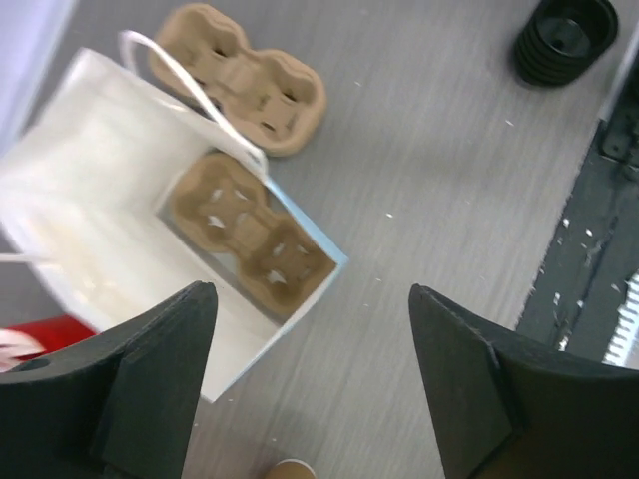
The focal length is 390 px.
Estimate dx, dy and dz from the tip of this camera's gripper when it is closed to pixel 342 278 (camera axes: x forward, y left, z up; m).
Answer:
(0.341, -0.031, -0.028)

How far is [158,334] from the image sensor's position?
0.094 meters

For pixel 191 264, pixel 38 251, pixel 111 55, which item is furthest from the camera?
pixel 111 55

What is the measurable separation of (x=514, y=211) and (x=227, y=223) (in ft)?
1.178

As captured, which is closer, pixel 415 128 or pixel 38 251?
pixel 38 251

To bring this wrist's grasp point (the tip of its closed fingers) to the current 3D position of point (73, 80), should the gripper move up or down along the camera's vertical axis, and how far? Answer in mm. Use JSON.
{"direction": "up", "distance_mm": 122}

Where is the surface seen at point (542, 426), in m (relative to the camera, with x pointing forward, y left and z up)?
(0.062, -0.036, -0.030)

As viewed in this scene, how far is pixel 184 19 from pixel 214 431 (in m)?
0.507

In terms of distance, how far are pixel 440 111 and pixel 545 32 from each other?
0.447 ft

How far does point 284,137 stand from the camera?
480 mm

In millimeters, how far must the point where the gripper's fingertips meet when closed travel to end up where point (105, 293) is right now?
192

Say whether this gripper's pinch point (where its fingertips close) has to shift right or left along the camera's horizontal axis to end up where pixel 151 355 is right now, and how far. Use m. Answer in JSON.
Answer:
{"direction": "left", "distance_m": 0.035}

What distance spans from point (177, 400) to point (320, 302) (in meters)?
0.389

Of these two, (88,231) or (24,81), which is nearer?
(88,231)

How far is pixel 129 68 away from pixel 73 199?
29.1 cm

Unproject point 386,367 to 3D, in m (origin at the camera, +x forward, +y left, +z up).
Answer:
(0.481, -0.082, -0.155)

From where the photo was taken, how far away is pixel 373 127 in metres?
0.496

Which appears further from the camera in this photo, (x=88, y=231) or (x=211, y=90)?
(x=211, y=90)

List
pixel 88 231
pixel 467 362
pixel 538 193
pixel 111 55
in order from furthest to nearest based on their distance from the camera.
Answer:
1. pixel 111 55
2. pixel 538 193
3. pixel 88 231
4. pixel 467 362

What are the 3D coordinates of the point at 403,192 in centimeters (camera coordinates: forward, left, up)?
(48.9, -10.4, 6.2)

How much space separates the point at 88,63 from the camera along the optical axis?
25.0 centimetres

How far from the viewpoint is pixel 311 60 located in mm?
507

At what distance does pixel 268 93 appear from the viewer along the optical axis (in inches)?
19.05

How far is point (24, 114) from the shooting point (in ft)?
1.769

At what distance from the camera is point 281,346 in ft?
1.618

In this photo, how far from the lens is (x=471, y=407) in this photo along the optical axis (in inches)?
3.51

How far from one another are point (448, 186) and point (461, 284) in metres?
0.123
